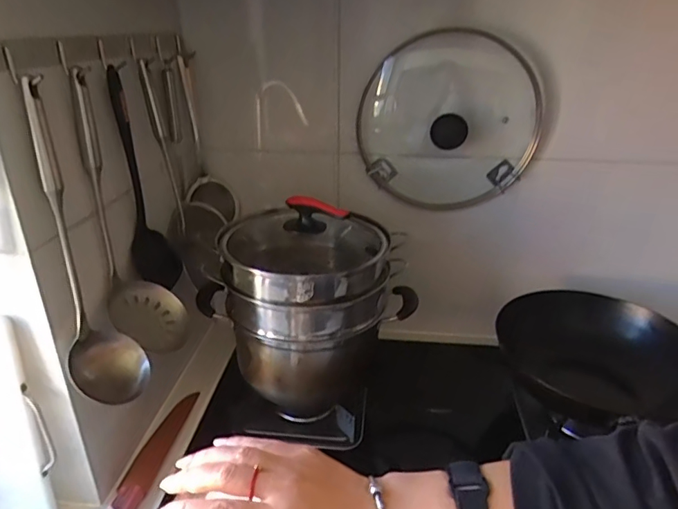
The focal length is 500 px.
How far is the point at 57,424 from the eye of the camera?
60.1cm

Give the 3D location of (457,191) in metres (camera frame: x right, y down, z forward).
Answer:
(0.220, -0.116, 0.928)

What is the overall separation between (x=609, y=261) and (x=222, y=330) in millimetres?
874

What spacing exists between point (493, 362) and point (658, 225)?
468 mm

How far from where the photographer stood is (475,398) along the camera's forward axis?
3.272 ft

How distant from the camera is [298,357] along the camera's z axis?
0.68 meters

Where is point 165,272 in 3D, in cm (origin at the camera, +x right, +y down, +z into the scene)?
(-26.5, 2.7, 76.2)

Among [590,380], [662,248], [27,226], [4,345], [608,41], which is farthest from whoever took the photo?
[662,248]

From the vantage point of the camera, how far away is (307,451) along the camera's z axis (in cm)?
37.3

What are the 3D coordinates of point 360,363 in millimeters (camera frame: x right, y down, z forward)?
(44, 220, 1010)

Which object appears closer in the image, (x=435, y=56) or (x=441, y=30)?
(x=441, y=30)

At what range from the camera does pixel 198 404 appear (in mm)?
863

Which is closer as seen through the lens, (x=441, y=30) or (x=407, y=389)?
(x=441, y=30)

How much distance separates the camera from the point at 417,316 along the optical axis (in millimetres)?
1051

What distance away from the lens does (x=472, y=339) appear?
1.06 m

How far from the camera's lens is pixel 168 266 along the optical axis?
2.524 feet

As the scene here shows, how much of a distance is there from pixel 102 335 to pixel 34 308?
0.264 ft

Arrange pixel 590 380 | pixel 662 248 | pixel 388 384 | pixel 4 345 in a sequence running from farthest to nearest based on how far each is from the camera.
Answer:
pixel 662 248 → pixel 388 384 → pixel 590 380 → pixel 4 345

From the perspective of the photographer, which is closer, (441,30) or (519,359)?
(441,30)

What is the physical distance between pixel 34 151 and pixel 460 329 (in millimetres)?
849

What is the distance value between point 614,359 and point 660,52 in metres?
0.47

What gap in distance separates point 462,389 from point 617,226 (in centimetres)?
48.1

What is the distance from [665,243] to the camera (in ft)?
3.62
